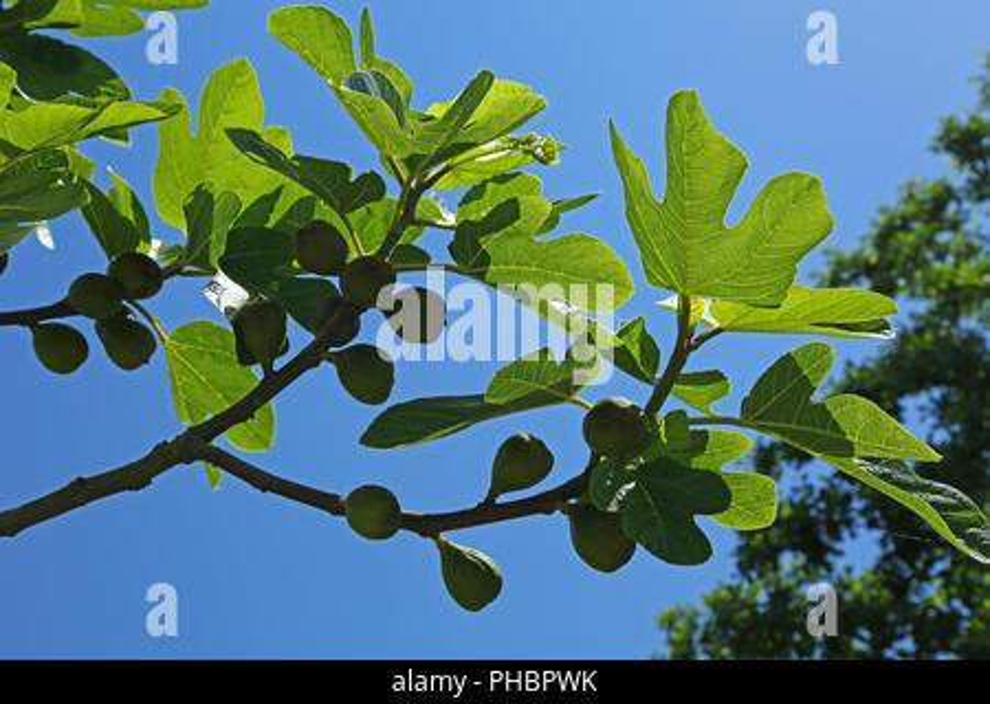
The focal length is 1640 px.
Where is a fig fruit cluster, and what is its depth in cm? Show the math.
Position in the image: (104, 315)
Endpoints: (49, 368), (159, 267)
Apparent span = sqrt((159 - 49)^2 + (368 - 267)^2) = 149 px
Physical span: about 9.2 cm
Distance = focal length * physical span / apparent span = 1640 * 9.2 / 149 = 101.3 cm
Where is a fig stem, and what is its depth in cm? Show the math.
Position in the image: (674, 359)
Endpoints: (654, 414), (689, 298)
Apparent span = sqrt((689 - 654)^2 + (414 - 298)^2) = 121 px
Physical span: about 6.7 cm
Distance = focal length * physical span / apparent span = 1640 * 6.7 / 121 = 90.8 cm
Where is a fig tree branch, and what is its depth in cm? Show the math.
Position in the image: (410, 518)
Endpoints: (199, 452), (577, 496)
Apparent span = sqrt((577 - 199)^2 + (496 - 452)^2) = 381 px
Physical span: about 20.7 cm
Distance = focal length * physical span / apparent span = 1640 * 20.7 / 381 = 89.1 cm
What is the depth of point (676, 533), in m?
0.84
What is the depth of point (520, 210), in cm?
92.4
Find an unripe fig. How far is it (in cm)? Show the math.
Position in the image: (469, 575)
Endpoints: (441, 537), (491, 601)
Apparent span = sqrt((491 - 441)^2 + (601 - 537)^2) = 81 px
Physical span: about 4.6 cm
Distance = focal length * physical span / apparent span = 1640 * 4.6 / 81 = 93.1 cm
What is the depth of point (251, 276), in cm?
96.4
